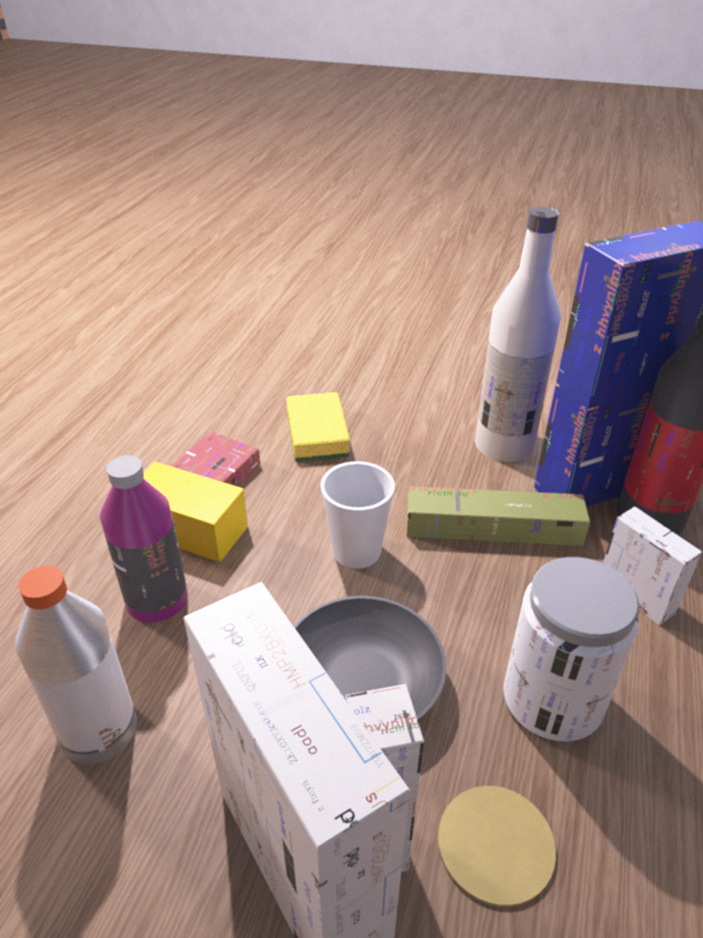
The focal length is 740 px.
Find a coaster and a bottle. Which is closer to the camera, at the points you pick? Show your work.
Coaster: pixel (496, 845), depth ≈ 56.5 cm
Bottle: pixel (521, 349), depth ≈ 82.7 cm
Depths: 56.5 < 82.7
Closer: coaster
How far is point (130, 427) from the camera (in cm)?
98.2
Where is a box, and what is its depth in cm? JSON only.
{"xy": [299, 771], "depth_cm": 37.9}
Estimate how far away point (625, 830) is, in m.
0.578
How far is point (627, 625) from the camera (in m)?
0.553
